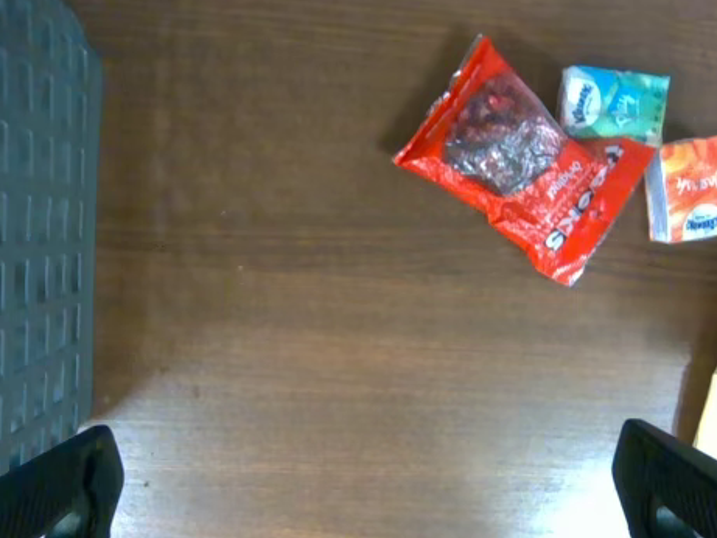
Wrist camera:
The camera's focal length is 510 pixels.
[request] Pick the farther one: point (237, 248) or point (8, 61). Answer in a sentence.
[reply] Point (237, 248) sits farther back.
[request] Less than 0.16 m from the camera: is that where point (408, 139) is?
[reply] Nope.
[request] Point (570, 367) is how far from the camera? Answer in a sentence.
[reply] The depth is 0.408 m.
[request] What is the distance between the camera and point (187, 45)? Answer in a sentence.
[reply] It's roughly 0.400 m from the lens.
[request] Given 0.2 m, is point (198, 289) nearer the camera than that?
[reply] Nope.
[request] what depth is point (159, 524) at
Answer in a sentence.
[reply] I'd say 0.423 m.
